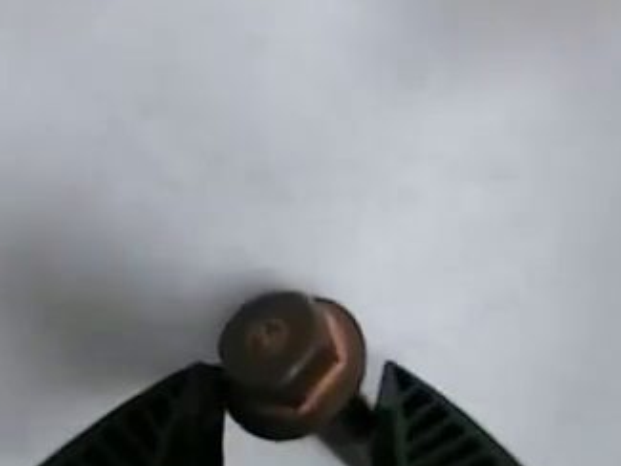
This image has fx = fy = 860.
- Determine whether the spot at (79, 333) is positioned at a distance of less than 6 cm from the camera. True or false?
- False.
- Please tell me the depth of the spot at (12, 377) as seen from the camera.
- It's about 12.8 cm away.
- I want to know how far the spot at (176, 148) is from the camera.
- 10.6 cm from the camera.
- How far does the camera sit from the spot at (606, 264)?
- That's 13.1 cm.
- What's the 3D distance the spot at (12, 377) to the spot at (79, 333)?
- It comes to 1.4 cm.
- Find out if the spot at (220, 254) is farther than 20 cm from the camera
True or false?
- False.
